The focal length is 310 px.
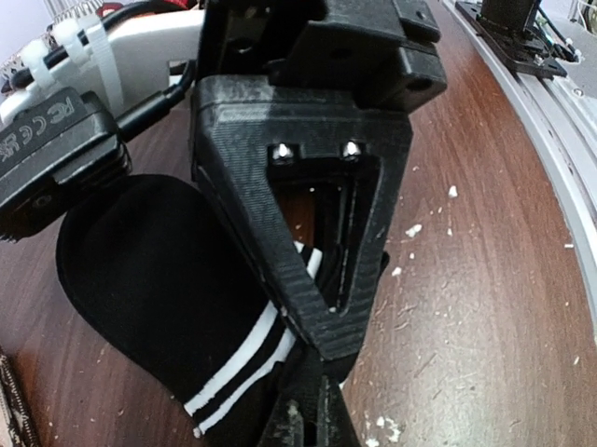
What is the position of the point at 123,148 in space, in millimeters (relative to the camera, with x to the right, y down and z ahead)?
(-51, -23, 75)

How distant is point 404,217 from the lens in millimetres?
137

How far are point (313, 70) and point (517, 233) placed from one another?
120 mm

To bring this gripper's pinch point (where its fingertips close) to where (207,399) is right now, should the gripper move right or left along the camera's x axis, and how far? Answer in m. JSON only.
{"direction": "left", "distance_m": 0.037}

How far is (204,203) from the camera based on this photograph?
0.141 m

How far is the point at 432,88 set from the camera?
76mm

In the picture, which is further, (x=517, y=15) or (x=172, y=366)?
(x=517, y=15)

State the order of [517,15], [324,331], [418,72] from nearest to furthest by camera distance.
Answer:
[418,72]
[324,331]
[517,15]

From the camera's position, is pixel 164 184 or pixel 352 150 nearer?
pixel 352 150

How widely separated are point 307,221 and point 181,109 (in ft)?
0.453

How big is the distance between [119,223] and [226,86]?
0.105 meters

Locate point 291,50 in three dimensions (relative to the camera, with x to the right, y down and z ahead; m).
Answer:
(-0.004, -0.042, 0.064)

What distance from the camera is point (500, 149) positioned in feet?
0.518

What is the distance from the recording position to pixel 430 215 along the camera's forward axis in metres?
0.136

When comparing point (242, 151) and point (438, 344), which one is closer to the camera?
point (242, 151)

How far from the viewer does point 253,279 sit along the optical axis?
12.0cm

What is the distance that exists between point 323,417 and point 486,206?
4.83 inches

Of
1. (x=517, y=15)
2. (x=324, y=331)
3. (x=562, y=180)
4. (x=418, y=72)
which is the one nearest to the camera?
(x=418, y=72)

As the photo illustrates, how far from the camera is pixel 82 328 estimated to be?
4.65 inches

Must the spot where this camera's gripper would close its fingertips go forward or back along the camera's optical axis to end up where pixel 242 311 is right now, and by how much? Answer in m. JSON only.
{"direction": "forward", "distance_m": 0.021}

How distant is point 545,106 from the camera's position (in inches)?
7.15

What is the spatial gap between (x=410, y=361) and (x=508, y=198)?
98mm

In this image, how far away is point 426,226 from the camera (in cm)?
13.3

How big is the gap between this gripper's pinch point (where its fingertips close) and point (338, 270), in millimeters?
41

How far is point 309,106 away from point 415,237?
0.079 m

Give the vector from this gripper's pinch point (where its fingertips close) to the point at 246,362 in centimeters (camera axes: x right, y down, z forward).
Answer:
(-2.3, -0.6, 1.1)

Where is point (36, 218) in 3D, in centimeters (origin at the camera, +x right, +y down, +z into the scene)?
(-8.4, -0.4, 7.2)
